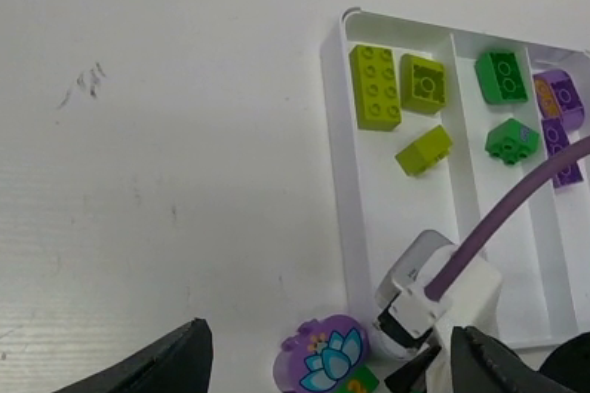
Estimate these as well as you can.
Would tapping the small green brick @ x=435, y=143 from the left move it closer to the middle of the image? no
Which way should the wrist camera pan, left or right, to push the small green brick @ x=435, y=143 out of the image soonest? left
